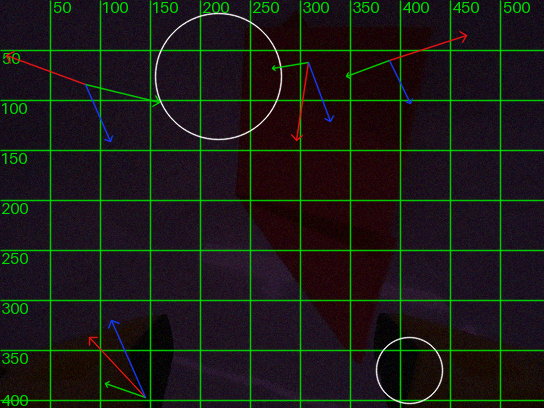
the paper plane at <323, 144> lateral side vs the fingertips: Right
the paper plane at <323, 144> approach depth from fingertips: 114 mm
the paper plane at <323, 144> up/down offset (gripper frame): 20 mm up
